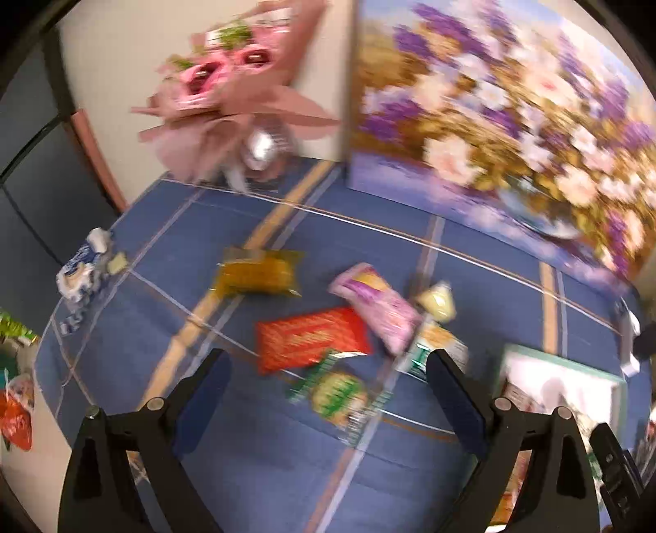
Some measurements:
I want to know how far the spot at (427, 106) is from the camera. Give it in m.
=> Roughly 0.257 m.
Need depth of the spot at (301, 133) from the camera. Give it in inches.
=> Roughly 10.2 in.
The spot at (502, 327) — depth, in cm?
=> Roughly 25.2 cm.
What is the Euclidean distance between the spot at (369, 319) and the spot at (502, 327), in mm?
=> Roughly 176 mm.
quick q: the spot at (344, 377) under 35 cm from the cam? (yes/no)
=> Yes.
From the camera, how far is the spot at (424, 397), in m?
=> Roughly 0.220 m.
